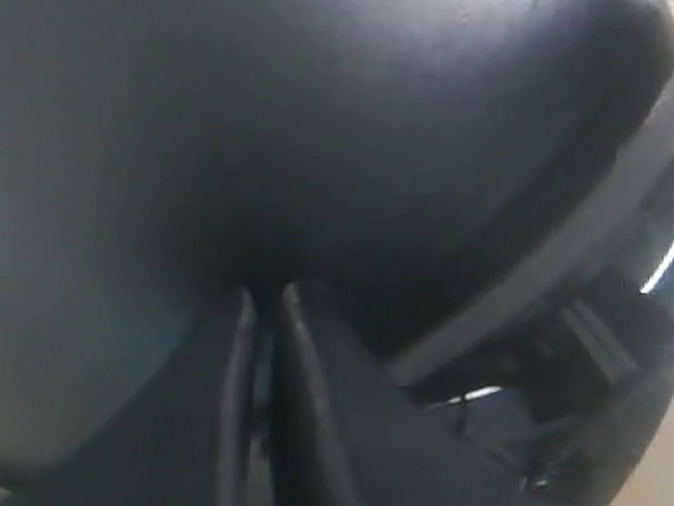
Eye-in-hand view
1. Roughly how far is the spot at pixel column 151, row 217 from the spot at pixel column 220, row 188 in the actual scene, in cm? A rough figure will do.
1 cm
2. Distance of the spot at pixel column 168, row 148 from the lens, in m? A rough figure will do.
0.13 m
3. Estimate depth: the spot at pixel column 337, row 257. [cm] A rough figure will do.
13 cm
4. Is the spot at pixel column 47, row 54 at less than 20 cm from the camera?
Yes
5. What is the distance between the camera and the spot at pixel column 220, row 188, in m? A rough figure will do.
0.13 m
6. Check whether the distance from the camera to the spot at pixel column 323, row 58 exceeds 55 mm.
Yes
